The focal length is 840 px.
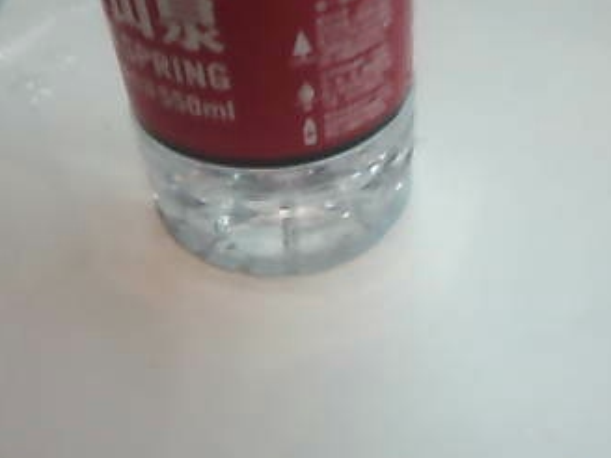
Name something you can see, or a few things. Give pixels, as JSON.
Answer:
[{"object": "mineral water bottle", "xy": [252, 8]}]

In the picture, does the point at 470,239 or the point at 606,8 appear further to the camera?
the point at 606,8

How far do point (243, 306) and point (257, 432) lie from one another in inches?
1.22

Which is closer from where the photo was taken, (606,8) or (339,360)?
(339,360)

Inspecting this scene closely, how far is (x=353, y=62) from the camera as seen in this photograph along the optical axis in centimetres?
15.3

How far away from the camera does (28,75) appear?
0.827 ft

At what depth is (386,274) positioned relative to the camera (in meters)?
0.193

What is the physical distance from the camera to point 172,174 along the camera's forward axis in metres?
0.178

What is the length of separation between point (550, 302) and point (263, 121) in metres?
0.076

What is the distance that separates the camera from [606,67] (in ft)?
0.787

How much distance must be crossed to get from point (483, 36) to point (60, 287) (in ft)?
0.469

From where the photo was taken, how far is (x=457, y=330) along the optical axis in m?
0.181

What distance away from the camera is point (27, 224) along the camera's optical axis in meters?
0.211

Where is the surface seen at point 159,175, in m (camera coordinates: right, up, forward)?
(-0.031, 0.012, 0.185)

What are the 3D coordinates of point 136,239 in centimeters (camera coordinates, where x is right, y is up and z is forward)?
(-4.0, -0.2, 20.5)

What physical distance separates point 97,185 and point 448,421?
0.354 feet

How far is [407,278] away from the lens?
0.191 meters
